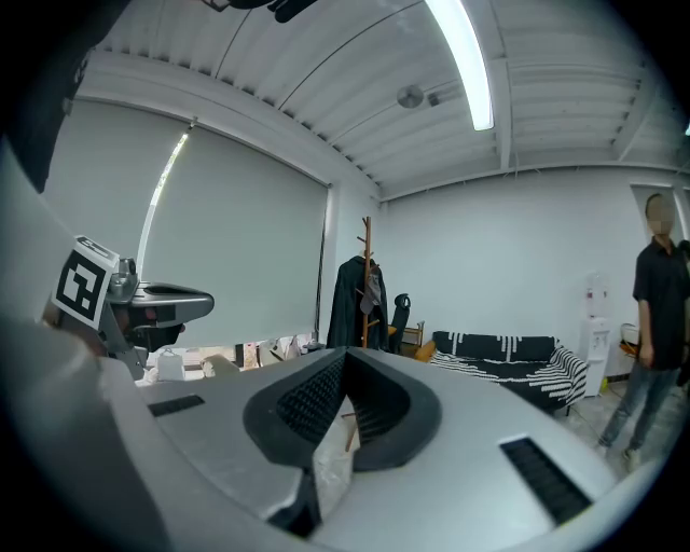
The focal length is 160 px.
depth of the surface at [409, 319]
About 2.4 m from the camera.
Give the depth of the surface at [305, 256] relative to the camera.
2.0 m, roughly.
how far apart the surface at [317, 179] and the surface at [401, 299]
Straight line: 1.9 m.
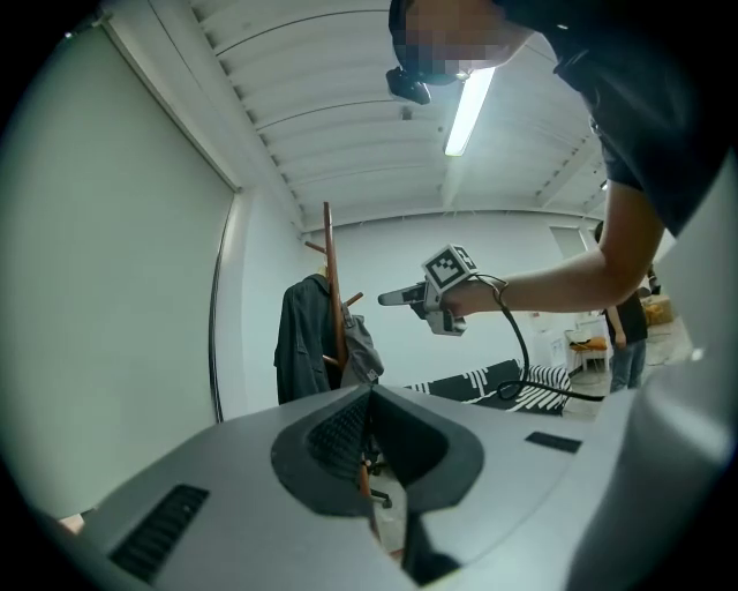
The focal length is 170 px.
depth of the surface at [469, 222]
About 2.3 m from the camera.
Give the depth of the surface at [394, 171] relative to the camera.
1.8 m, roughly.
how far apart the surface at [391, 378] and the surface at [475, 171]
Straight line: 2.8 m.
